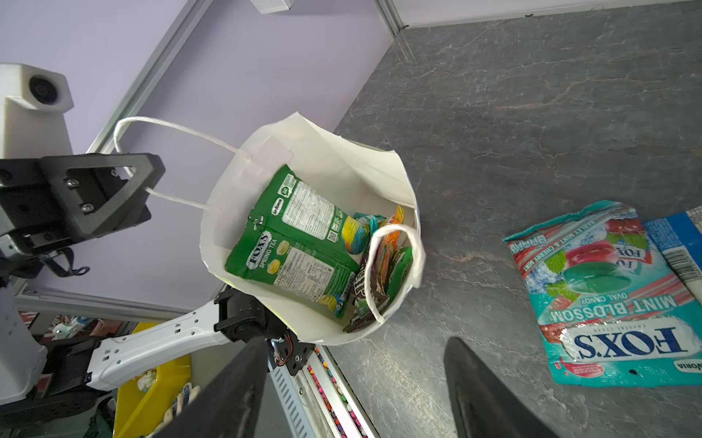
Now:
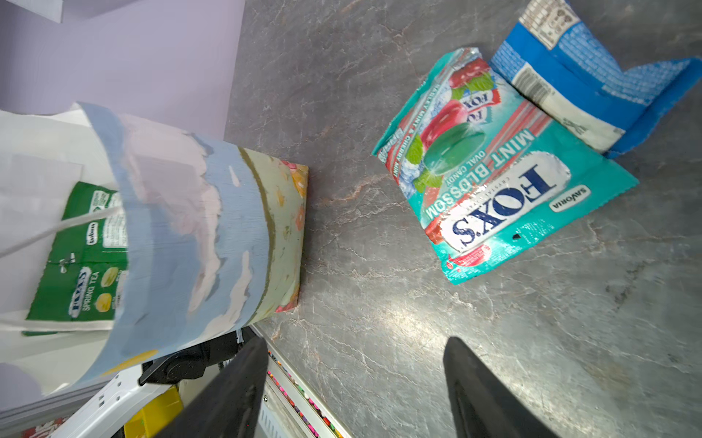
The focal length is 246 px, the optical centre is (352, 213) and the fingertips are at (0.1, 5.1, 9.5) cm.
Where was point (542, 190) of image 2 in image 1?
[673, 349]
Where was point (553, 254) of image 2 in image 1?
[661, 400]
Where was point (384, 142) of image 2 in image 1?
[520, 237]
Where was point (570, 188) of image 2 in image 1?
[697, 358]
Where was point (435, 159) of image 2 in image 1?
[575, 278]
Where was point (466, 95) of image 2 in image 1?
[621, 244]
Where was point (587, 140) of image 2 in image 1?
out of view
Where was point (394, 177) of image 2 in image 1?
[521, 269]
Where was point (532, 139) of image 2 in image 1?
[674, 306]
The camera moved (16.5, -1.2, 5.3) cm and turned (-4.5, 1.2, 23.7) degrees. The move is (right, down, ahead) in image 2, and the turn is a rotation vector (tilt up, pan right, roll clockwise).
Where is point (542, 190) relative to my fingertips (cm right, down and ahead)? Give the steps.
In image 1: (673, 349)
Lens distortion: small
Without the rotation = (673, 349) rotated by (4.5, -1.2, -23.7) degrees = (676, 191)
Disparity in x = 676 - 542 = 134 px
Pixels from centre = 676 - 352 = 324 px
Depth = (focal length * move right - pixels from centre * move ahead) / disparity = (246 * 16.5 - 324 * 5.3) / 134 = (4059 - 1717.2) / 134 = 2341.8 / 134 = 17.5 cm
Right of the camera = (x - centre x) * depth / focal length = (542 - 352) * 17.5 / 246 = 13.5 cm
Down from the camera = (y - centre y) * depth / focal length = (190 - 213) * 17.5 / 246 = -1.6 cm
From the fingertips = (right, down, depth) - fingertips = (13.5, -1.6, 17.5) - (0.1, 5.1, 9.5) = (13.4, -6.7, 8.0) cm
Between the fingers? no
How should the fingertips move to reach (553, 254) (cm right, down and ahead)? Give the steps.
In image 1: (661, 400)
Lens distortion: small
Without the rotation = (661, 400) rotated by (4.5, -1.2, -23.7) degrees = (680, 240)
Disparity in x = 680 - 553 = 127 px
Pixels from centre = 680 - 352 = 328 px
Depth = (focal length * move right - pixels from centre * move ahead) / disparity = (246 * 16.5 - 328 * 5.3) / 127 = (4059 - 1738.4) / 127 = 2320.6 / 127 = 18.3 cm
Right of the camera ≈ 14.9 cm
Down from the camera ≈ 2.9 cm
From the fingertips = (right, down, depth) - fingertips = (14.9, 2.9, 18.3) - (0.1, 5.1, 9.5) = (14.8, -2.2, 8.8) cm
Between the fingers? no
